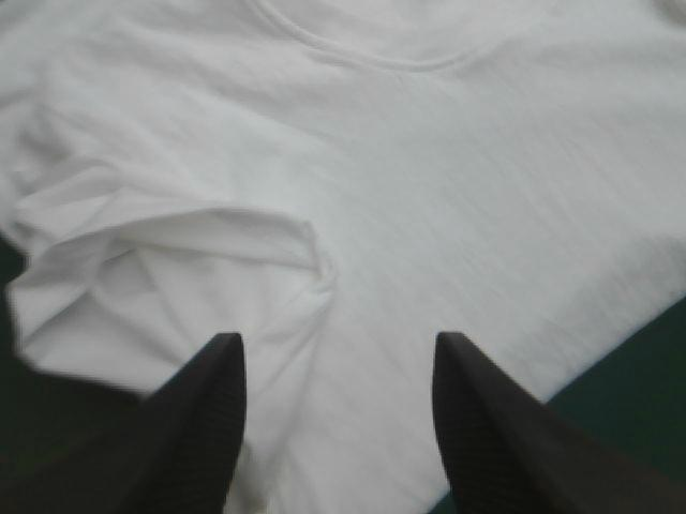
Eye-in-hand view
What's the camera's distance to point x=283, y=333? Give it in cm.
around 23.2 cm
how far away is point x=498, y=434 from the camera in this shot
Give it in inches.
around 3.1 in
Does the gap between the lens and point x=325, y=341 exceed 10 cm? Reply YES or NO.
YES
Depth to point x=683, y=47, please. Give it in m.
around 0.279 m
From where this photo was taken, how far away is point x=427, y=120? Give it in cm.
around 25.6 cm
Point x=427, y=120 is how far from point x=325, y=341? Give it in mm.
around 115 mm
